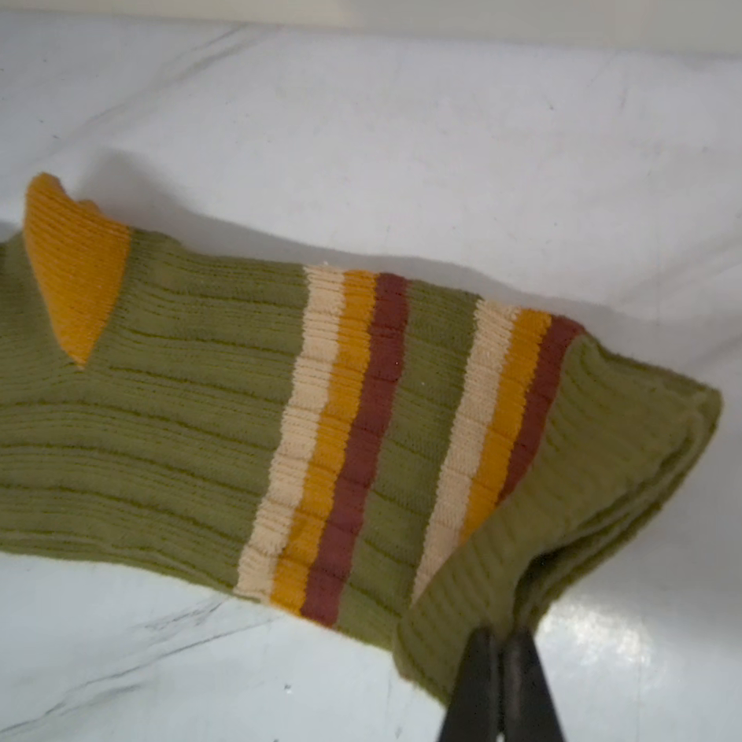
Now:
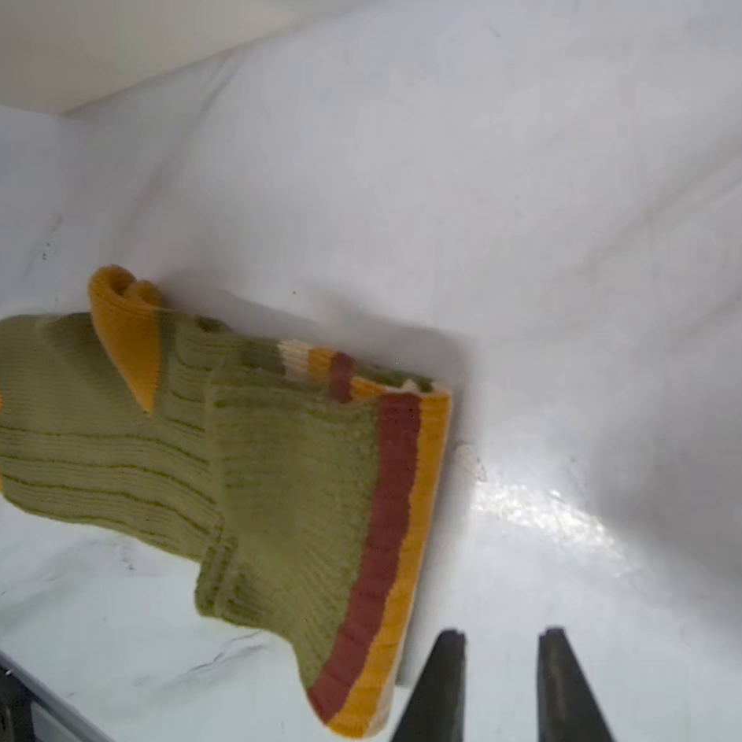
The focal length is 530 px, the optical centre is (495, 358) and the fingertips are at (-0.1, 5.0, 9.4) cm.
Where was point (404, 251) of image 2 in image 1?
[425, 263]
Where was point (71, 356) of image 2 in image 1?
out of view
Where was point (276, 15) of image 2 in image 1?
[335, 15]
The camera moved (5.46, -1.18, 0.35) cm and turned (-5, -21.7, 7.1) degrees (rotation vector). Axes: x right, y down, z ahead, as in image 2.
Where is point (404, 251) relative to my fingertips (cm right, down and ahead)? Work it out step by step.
Match in image 1: (425, 263)
Lens distortion: small
Corrected for the turn = (425, 263) rotated by (5, 21.7, -7.1) degrees = (614, 209)
Parallax in x = 614 - 404 = 210 px
Pixels from centre = 614 - 495 = 119 px
Depth = (focal length · move right - pixels from centre · move ahead) / parallax = (530 · 5.46 - 119 · 0.35) / 210 = (2893.8 - 41.65) / 210 = 2852.15 / 210 = 13.6 cm
Right of the camera = (x - centre x) · depth / focal length = (404 - 495) · 13.6 / 530 = -2.3 cm
Down from the camera = (y - centre y) · depth / focal length = (251 - 358) · 13.6 / 530 = -2.7 cm
From the fingertips = (right, down, depth) - fingertips = (-2.3, -2.7, 13.6) - (-0.1, 5.0, 9.4) = (-2.2, -7.7, 4.2) cm
Between the fingers? no
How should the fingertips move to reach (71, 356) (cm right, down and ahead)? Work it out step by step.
Match in image 1: out of view, so can't triangulate
Estimated depth ≈ 19.4 cm
Right of the camera = (x - centre x) · depth / focal length = (71 - 495) · 19.4 / 530 = -15.5 cm
Down from the camera = (y - centre y) · depth / focal length = (356 - 358) · 19.4 / 530 = -0.1 cm
From the fingertips = (right, down, depth) - fingertips = (-15.5, -0.1, 19.4) - (-0.1, 5.0, 9.4) = (-15.4, -5.1, 10.0) cm
Between the fingers? no
